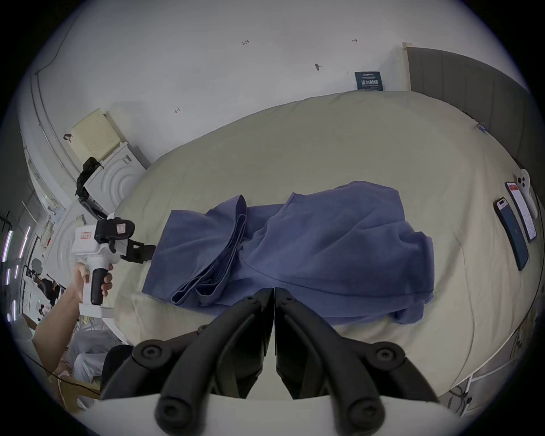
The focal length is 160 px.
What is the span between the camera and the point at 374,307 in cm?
11.1

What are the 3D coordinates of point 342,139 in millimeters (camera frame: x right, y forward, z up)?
(165, 333, 187)

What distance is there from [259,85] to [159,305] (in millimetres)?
1097

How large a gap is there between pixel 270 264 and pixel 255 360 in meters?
0.11

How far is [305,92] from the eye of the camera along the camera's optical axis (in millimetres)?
760

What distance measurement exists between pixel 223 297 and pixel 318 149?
0.34 meters

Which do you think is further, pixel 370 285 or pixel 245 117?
pixel 245 117

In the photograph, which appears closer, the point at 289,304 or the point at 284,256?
the point at 289,304

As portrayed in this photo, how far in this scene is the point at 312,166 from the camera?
30.2 centimetres

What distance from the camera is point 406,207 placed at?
0.18 metres

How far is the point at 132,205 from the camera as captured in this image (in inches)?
23.85

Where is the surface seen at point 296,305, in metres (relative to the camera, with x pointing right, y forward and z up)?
(0.013, 0.078, -0.047)

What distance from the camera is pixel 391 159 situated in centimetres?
24.4

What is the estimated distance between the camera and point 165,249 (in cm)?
25.6

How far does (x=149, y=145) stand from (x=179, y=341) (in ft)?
5.34

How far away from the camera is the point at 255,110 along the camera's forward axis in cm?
87.5

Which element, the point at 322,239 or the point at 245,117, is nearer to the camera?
the point at 322,239

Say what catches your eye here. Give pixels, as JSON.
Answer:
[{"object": "white controller", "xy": [524, 189]}]
